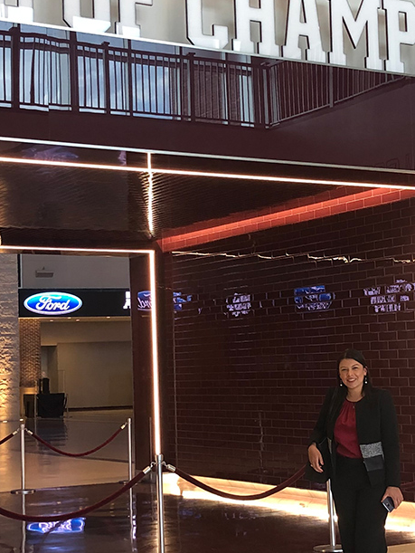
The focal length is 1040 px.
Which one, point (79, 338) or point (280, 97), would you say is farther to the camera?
point (79, 338)

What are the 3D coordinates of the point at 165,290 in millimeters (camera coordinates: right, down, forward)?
(-496, 161, 12341)

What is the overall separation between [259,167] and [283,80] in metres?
0.75

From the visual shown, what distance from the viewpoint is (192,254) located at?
12018 mm

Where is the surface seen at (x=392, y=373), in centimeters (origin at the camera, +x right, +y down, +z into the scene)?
(180, 94, 1018)

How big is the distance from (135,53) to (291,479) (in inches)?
138

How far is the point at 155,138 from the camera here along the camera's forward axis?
8026 millimetres

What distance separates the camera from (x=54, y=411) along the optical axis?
50.4ft

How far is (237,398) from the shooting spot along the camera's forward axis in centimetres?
1139

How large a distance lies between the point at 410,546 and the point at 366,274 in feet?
9.13

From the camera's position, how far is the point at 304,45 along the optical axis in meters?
9.29

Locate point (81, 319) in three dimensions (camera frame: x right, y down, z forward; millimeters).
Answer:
(-1579, 545, 13005)

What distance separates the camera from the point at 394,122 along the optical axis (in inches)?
364

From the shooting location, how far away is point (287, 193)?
9.93 m

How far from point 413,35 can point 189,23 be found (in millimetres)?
2535

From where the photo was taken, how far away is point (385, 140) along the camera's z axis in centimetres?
921

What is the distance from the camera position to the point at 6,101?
7299 millimetres

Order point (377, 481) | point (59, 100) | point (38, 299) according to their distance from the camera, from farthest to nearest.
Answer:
1. point (38, 299)
2. point (59, 100)
3. point (377, 481)

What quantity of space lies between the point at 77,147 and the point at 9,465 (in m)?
8.49

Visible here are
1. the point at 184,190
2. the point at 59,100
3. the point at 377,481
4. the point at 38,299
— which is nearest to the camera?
the point at 377,481

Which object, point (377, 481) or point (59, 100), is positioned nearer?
point (377, 481)

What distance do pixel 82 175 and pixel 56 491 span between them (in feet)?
17.5

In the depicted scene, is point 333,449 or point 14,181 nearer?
point 333,449
